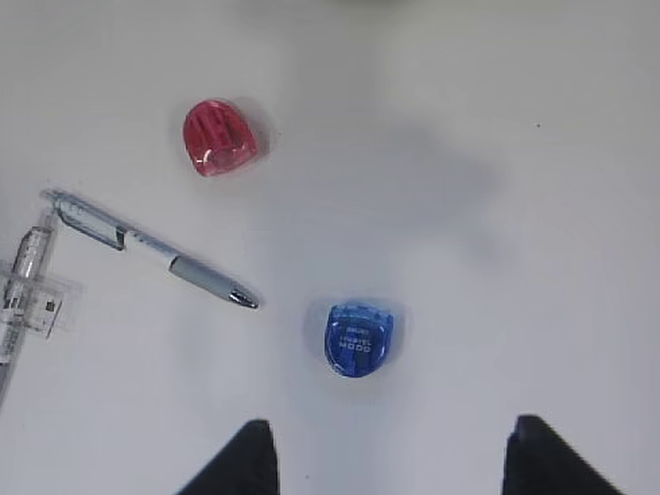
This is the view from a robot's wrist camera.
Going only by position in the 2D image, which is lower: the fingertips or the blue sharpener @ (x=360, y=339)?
the fingertips

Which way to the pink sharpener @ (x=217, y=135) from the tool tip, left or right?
left

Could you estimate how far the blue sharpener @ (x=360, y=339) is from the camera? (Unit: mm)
370

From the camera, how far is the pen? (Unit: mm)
395

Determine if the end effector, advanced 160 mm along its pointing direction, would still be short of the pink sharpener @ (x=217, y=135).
yes

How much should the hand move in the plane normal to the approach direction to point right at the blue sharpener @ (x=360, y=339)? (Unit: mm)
left: 11 and down: 101

